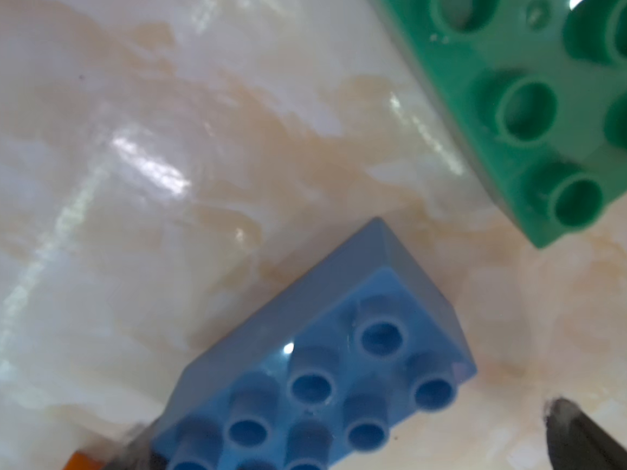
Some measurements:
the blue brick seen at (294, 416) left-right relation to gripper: Left.
